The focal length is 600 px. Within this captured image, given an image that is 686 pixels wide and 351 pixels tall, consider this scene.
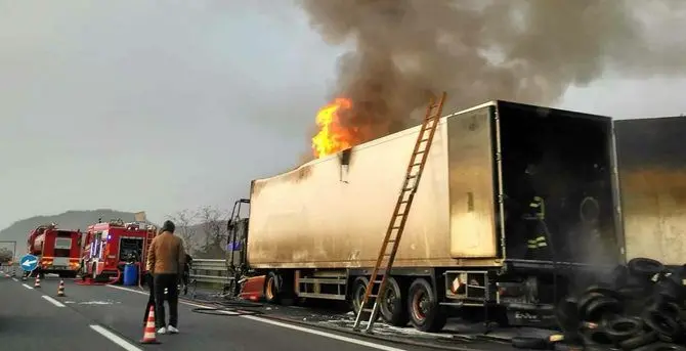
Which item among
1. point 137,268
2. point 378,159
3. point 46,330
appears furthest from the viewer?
point 137,268

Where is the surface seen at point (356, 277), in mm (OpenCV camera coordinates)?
(257, 1904, 11180)

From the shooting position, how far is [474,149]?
8516 millimetres

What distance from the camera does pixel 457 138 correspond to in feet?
29.2

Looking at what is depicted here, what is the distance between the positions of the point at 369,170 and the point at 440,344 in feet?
12.7

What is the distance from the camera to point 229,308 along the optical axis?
12.9m

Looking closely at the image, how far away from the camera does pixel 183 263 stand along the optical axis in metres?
9.24

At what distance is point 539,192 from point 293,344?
405cm

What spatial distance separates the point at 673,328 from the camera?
7.02 metres

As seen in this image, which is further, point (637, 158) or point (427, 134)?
point (637, 158)

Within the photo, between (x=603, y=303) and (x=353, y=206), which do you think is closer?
(x=603, y=303)

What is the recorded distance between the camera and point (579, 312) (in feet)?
25.8

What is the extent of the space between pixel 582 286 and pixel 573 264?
1.08 feet

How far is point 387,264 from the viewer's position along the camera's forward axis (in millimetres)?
9711

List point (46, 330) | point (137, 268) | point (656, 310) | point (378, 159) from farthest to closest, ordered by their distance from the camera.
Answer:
point (137, 268), point (378, 159), point (46, 330), point (656, 310)

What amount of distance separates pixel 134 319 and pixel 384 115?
1017 centimetres

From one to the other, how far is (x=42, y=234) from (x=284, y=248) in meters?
22.3

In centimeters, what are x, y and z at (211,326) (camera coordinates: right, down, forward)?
(-207, 239, 947)

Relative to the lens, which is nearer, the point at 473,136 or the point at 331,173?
the point at 473,136

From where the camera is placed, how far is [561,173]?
352 inches

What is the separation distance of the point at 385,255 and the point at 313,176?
3063 millimetres

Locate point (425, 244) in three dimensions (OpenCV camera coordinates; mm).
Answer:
(1282, 1067, 9352)

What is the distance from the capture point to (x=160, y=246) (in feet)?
29.0
